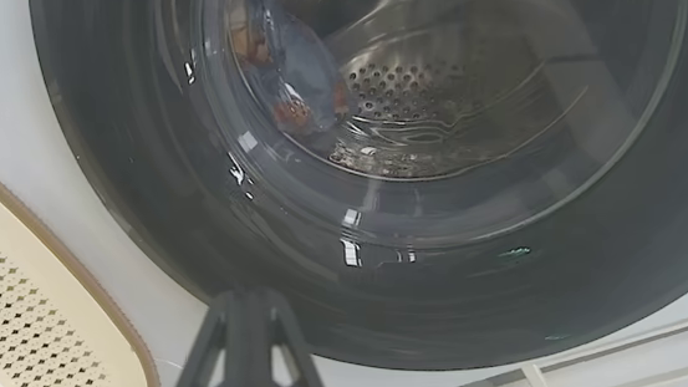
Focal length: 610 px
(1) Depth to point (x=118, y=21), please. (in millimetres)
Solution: 354mm
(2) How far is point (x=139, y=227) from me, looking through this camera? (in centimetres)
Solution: 41.2cm
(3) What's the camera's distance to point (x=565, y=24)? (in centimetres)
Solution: 38.8cm
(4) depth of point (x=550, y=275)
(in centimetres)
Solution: 42.5cm
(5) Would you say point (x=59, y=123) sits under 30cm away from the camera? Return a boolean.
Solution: false
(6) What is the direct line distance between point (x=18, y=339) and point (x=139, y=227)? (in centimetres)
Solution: 19.6cm
